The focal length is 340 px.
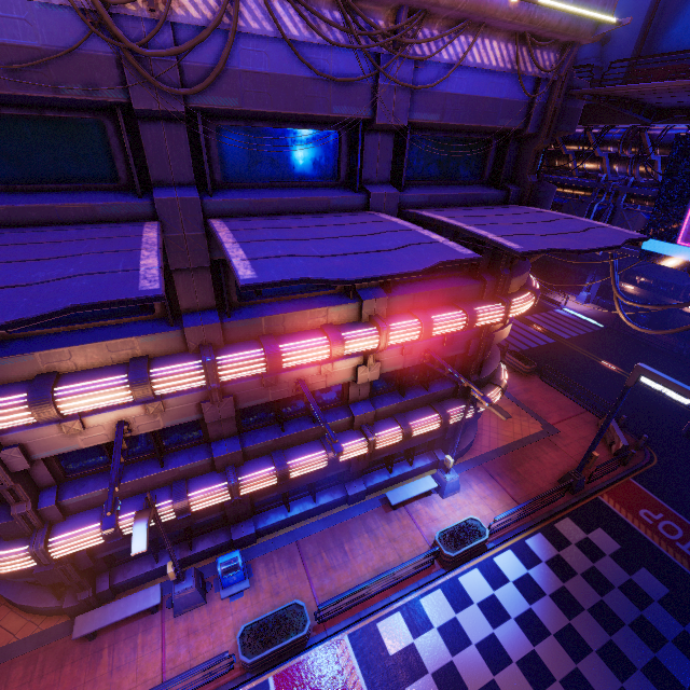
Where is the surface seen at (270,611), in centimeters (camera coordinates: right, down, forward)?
(-248, 883, 1141)

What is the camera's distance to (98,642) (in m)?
11.2

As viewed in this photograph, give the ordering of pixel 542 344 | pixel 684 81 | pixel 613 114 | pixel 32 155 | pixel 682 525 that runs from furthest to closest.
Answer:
pixel 542 344
pixel 682 525
pixel 613 114
pixel 684 81
pixel 32 155

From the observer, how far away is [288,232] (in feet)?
21.3

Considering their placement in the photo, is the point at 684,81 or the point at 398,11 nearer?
the point at 398,11

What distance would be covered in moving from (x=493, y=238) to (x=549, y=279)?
4130 centimetres

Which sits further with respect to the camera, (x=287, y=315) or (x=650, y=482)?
(x=650, y=482)

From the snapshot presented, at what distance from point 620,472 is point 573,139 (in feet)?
53.8

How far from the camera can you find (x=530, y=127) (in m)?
9.93

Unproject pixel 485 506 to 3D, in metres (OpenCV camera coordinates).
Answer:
(6.51, 7.46, 15.96)

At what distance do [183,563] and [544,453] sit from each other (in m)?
18.1

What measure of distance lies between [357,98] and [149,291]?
263 inches

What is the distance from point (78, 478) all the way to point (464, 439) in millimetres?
16511

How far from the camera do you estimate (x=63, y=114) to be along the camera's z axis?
6355 mm

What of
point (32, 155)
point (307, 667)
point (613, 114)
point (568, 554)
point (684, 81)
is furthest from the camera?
point (568, 554)

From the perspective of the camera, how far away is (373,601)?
493 inches

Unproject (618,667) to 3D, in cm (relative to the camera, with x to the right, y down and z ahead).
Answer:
(898, 1061, 1134)

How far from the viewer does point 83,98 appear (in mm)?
5992

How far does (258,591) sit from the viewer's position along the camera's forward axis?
41.5 ft

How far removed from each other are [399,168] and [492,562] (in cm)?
1510

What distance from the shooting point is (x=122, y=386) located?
790 centimetres

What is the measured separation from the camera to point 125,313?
8609 millimetres
